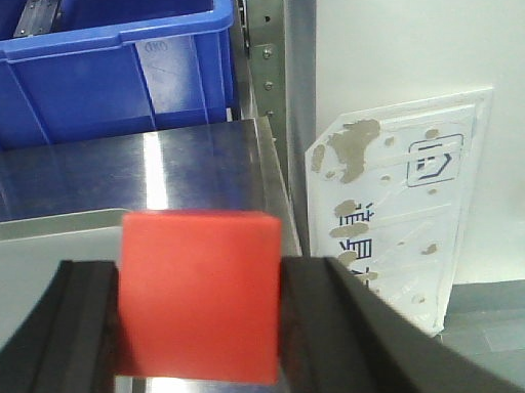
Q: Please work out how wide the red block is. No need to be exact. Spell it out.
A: Three centimetres
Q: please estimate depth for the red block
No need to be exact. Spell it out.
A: Ten centimetres
